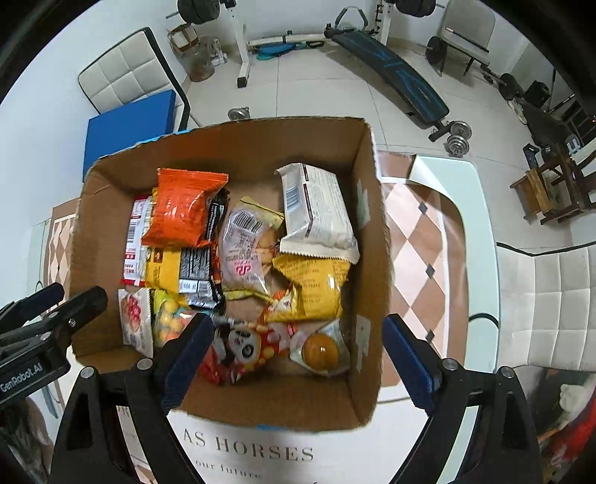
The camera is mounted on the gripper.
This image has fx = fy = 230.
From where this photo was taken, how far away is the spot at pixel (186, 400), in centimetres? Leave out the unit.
15.8
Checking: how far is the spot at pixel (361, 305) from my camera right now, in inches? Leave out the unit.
8.0
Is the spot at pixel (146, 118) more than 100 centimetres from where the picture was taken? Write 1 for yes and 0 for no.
0
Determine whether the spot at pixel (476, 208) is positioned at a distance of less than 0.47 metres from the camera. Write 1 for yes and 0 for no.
1
